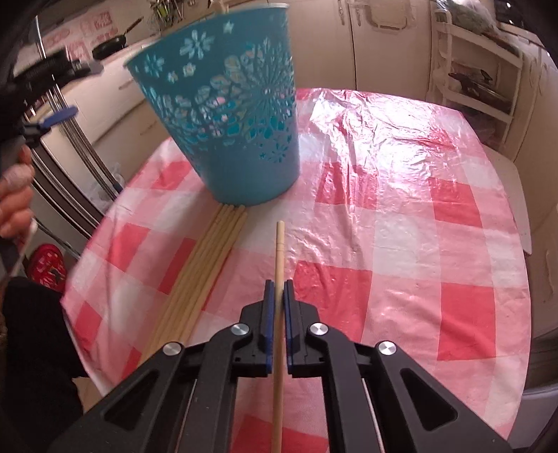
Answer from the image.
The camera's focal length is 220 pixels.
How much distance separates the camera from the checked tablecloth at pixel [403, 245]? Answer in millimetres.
145 mm

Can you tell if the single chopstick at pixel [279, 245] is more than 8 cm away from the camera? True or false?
true

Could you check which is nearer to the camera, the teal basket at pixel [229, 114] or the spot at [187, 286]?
the teal basket at pixel [229, 114]

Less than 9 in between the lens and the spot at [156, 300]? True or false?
true

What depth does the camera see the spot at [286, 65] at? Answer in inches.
4.7 in

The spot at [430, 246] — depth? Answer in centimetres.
13.9 cm

